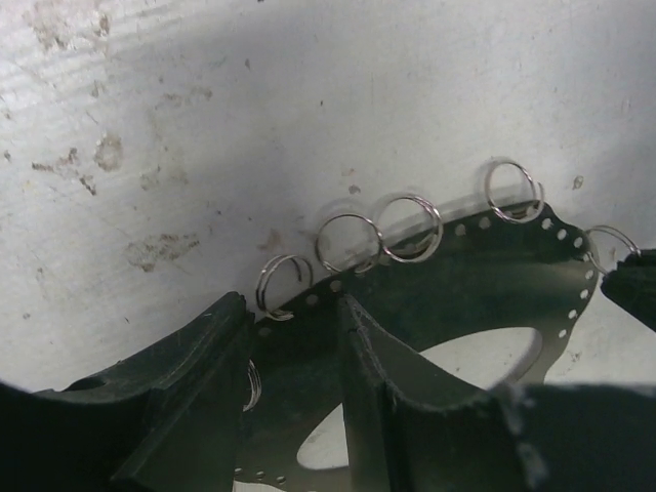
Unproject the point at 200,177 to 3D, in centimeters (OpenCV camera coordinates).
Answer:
(-3.9, -2.1, 13.2)

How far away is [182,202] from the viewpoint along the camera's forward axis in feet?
0.44

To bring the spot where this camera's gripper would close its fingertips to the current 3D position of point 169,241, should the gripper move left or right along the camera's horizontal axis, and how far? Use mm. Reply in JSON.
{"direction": "left", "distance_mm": 36}

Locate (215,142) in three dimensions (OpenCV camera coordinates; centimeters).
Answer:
(-3.4, -3.1, 13.1)

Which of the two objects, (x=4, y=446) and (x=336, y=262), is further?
(x=336, y=262)

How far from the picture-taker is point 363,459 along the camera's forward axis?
7.7cm

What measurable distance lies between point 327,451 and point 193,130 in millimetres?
139

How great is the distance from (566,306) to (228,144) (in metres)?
0.16

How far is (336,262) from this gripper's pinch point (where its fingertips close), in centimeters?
2.2

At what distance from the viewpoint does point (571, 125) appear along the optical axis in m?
0.17

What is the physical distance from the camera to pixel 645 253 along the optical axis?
0.16 m

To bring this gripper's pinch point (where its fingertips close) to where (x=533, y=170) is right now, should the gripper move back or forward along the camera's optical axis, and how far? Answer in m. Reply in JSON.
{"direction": "forward", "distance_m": 0.021}

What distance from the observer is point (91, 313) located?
5.32 inches

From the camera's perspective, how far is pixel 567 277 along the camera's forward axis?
18.9cm

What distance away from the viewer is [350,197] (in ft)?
0.49

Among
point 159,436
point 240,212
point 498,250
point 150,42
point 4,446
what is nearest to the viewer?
point 4,446

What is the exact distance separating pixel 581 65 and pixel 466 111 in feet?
0.16

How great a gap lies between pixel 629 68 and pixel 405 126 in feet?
0.30

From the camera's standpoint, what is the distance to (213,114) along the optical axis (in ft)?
0.42

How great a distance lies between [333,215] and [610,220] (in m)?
0.12

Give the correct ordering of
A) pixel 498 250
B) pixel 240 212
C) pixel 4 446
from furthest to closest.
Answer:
1. pixel 498 250
2. pixel 240 212
3. pixel 4 446

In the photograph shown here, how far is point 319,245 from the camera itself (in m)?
0.15

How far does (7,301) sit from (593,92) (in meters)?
0.21

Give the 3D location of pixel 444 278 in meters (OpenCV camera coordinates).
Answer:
(0.044, 0.012, 0.170)

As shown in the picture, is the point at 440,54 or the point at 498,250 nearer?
the point at 440,54

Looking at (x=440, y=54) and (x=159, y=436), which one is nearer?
(x=159, y=436)

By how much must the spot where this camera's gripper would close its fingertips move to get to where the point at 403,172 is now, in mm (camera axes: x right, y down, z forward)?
(38, -44, 5)
